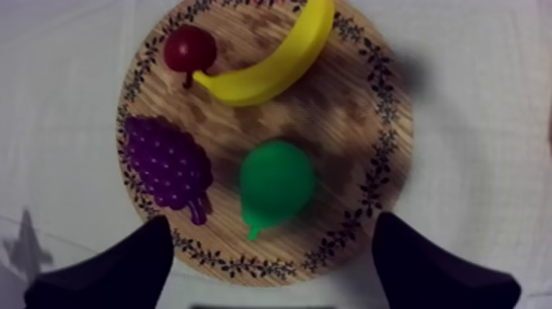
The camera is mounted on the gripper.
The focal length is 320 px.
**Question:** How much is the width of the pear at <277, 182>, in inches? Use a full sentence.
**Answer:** Measured across, the pear at <277, 182> comes to 2.5in.

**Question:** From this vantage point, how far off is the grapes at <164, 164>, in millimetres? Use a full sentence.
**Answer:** The z-distance from the camera to the grapes at <164, 164> is 269mm.

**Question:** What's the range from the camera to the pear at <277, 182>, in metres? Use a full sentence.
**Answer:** The pear at <277, 182> appears at a camera distance of 0.244m.

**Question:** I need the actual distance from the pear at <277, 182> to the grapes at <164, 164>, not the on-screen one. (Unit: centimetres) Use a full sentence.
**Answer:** In the real scene, the pear at <277, 182> and the grapes at <164, 164> are separated by 10.4cm, point to point.

